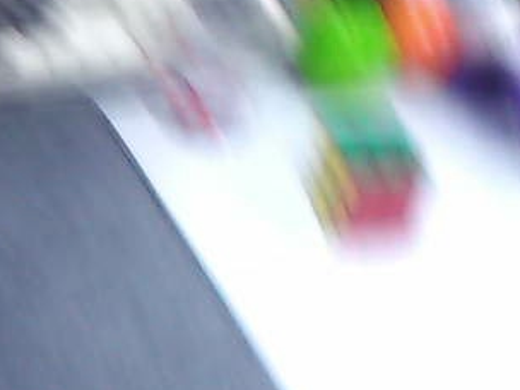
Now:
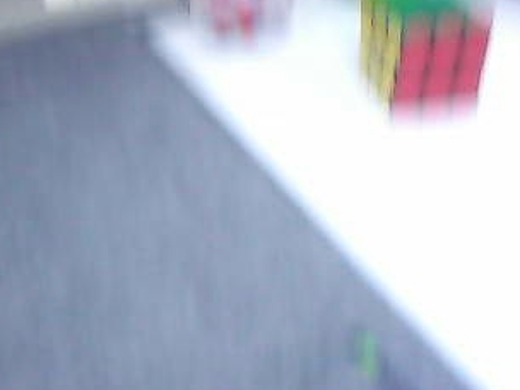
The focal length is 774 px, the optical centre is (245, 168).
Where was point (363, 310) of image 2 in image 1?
out of view
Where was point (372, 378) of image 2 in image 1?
out of view
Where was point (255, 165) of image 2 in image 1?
[205, 294]
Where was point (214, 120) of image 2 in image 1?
[169, 238]
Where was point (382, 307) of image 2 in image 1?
out of view
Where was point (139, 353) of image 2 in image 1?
out of view
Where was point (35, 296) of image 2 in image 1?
out of view
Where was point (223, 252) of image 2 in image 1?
out of view
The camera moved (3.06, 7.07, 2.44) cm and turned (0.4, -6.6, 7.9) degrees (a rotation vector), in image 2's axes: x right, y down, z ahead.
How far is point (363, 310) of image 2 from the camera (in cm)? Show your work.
Match in image 1: out of view, so can't triangulate
Depth by eye ≈ 30.3 cm
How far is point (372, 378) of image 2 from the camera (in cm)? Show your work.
Match in image 1: out of view, so can't triangulate
Depth by eye ≈ 27.2 cm
